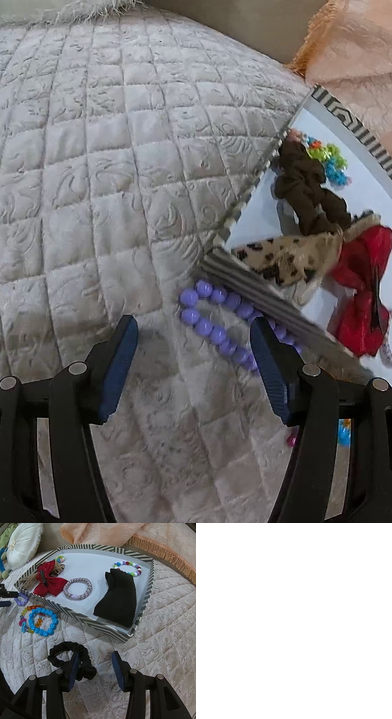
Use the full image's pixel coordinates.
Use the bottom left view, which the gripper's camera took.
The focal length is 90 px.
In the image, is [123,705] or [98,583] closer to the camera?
[123,705]

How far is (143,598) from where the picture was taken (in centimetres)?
13.3

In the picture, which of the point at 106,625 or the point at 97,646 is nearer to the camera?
the point at 106,625

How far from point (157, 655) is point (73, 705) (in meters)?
0.143

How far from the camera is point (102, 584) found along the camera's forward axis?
0.174 meters

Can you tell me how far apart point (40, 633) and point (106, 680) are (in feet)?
0.404

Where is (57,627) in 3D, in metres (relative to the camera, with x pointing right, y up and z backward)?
(-0.066, -0.009, -0.142)

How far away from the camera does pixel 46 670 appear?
109 mm

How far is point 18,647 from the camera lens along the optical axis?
0.127m

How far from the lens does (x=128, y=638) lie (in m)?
0.096

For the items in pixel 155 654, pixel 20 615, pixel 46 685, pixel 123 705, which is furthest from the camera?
pixel 20 615

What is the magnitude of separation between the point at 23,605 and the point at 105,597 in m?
0.200

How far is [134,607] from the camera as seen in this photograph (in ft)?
0.372

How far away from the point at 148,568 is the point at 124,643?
218mm

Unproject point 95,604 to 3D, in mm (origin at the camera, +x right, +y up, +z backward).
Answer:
(-5, 27, -154)

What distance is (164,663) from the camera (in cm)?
10.4

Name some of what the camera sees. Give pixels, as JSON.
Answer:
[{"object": "black scrunchie", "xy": [71, 655]}, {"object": "lilac hair tie", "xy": [77, 588]}, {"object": "peach fringed throw", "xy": [161, 542]}, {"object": "multicolour bead bracelet", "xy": [130, 566]}, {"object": "striped tray", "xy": [78, 616]}, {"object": "blue bead bracelet", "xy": [43, 624]}]

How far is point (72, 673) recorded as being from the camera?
71 mm
